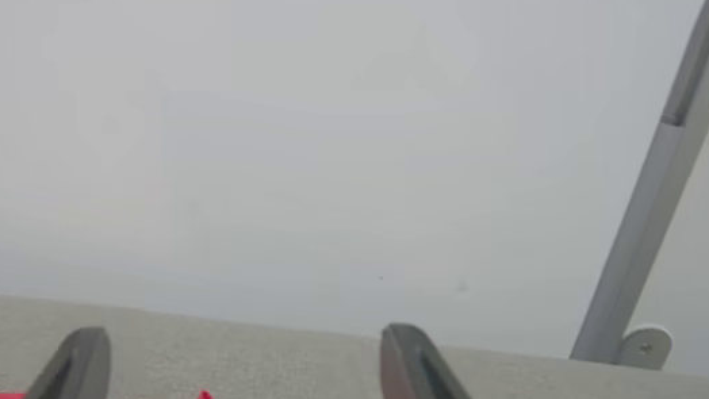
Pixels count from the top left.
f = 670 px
1. Are the camera and pixel (119, 91) less than 40 inches apart? (yes/no)
Yes.
2. Between the slanted metal pole at pixel (705, 69) and the pale wall at pixel (177, 16), which is at greater depth?
The slanted metal pole.
3. Any idea how far the pale wall at pixel (177, 16) is from pixel (49, 167) in inches?
~6.2 inches.
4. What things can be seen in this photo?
A pale wall, a slanted grey pole with a rounded bracket, a greyish-beige surface, two dark gripper fingers and small bits of something red.
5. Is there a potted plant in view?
No, there isn't.
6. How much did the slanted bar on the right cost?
The photo can't tell us what the bar cost.
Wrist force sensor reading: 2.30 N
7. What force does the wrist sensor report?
The wrist sensor reports a force of 2.30 N.
